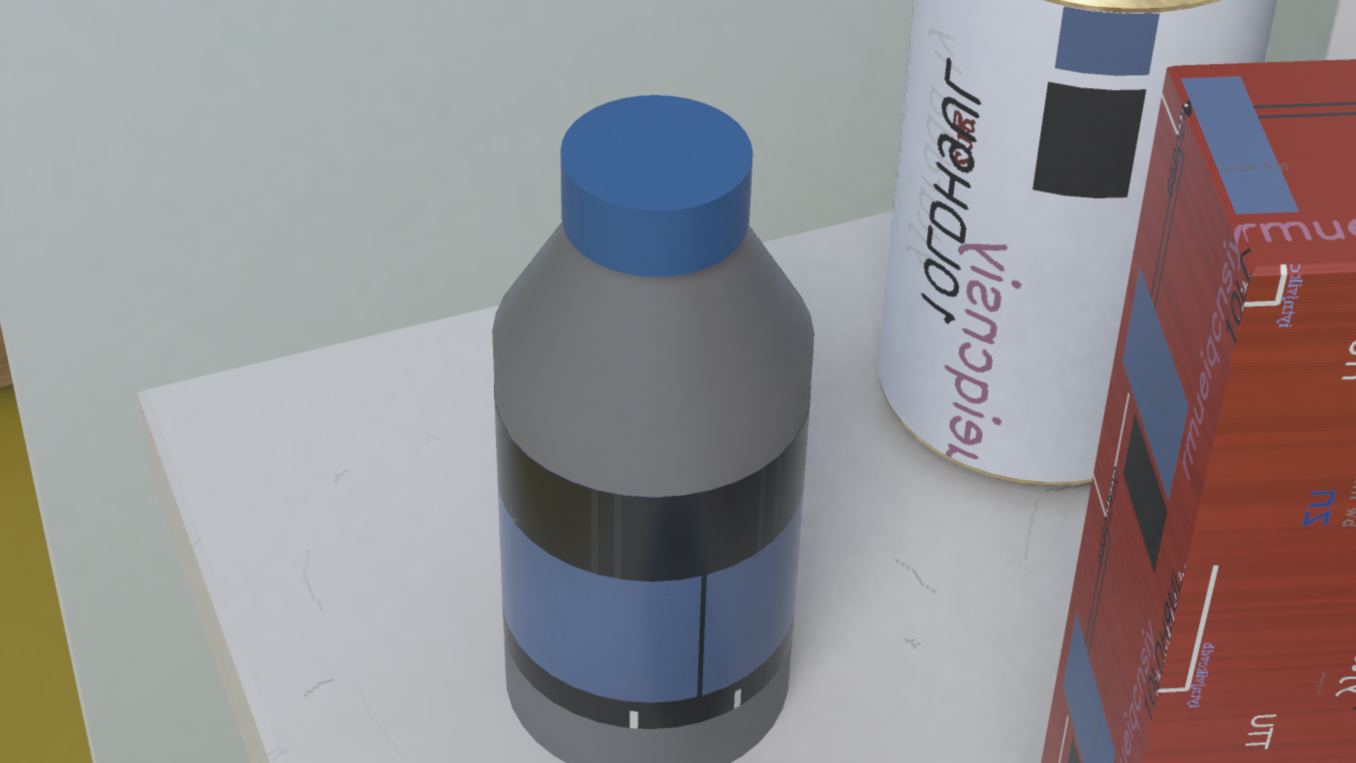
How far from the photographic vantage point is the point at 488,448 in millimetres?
519

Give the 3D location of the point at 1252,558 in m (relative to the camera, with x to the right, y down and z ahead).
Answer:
(0.070, 0.021, 0.306)

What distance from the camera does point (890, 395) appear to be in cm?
52.2

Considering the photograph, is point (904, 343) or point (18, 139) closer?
point (904, 343)

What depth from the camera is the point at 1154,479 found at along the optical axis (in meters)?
0.319

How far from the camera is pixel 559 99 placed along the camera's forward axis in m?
0.826

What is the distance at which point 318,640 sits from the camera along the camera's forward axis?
1.570ft

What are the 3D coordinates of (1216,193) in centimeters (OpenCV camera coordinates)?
(6.1, -2.1, 28.7)

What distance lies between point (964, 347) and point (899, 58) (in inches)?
15.52

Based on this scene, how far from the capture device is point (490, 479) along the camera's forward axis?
1.679 ft

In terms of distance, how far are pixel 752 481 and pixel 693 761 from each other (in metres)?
0.067

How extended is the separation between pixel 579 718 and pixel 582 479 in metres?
0.059

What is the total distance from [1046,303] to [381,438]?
14.0 cm

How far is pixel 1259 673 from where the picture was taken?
0.321 meters

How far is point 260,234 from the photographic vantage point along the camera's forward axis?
81.5cm

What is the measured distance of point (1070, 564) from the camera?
0.497m

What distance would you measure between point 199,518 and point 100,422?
13.86 inches

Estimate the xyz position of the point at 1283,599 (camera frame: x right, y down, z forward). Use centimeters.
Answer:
(7.5, 2.7, 31.2)

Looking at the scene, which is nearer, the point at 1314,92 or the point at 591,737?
the point at 1314,92

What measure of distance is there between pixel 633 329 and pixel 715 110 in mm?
38

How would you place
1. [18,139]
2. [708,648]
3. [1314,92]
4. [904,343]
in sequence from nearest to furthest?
[1314,92]
[708,648]
[904,343]
[18,139]

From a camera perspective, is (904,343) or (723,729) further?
(904,343)

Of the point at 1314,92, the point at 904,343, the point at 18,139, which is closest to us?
the point at 1314,92
